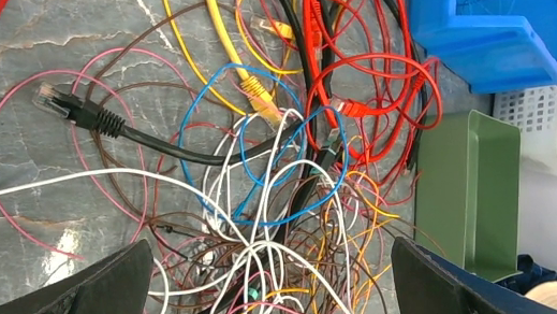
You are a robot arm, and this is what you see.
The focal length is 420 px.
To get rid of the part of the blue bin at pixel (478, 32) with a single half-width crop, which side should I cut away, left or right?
Right
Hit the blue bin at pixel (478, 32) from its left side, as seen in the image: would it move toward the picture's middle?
No
